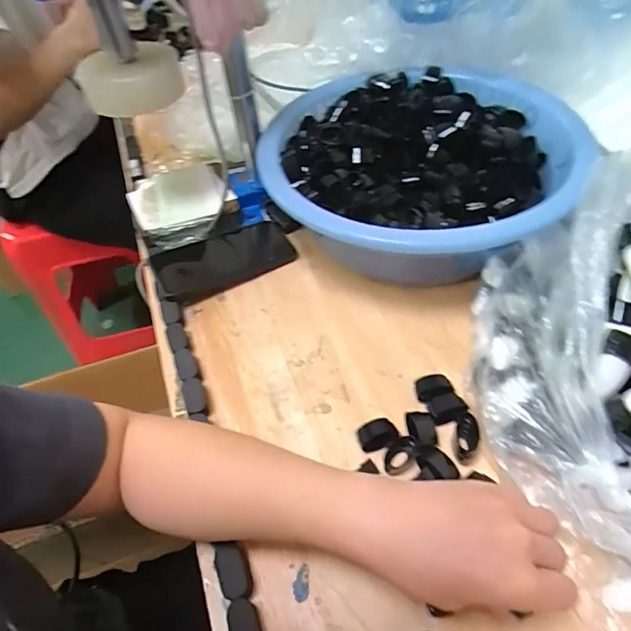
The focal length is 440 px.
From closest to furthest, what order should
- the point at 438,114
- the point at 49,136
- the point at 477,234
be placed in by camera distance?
the point at 477,234 → the point at 438,114 → the point at 49,136

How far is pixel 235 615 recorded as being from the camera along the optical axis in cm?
28.7

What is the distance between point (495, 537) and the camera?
0.746ft

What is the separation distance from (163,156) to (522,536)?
0.742 metres

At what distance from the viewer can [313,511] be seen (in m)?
0.254

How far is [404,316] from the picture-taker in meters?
0.461

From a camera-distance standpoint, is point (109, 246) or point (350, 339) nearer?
point (350, 339)

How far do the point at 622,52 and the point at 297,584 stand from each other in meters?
0.665

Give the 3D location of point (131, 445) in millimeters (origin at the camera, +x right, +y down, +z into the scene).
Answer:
(-128, 91, 308)

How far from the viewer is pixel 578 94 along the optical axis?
0.552m

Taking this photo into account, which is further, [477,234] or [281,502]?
[477,234]

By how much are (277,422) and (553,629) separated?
0.245 m

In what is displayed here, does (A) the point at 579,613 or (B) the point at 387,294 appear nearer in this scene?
(A) the point at 579,613

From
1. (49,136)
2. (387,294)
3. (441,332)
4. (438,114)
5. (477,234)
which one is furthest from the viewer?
(49,136)

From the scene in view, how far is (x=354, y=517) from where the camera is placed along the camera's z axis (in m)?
0.245

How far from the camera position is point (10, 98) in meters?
0.651

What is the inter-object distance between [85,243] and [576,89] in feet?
2.898

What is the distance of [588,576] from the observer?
11.22 inches

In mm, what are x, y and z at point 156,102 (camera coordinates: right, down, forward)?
(-163, -219, 464)

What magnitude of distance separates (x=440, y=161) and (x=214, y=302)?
13.05 inches

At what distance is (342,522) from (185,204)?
1.423 ft

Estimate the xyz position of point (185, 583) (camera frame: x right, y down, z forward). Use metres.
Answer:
(-0.139, 0.287, 0.468)

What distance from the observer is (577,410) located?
1.005 feet
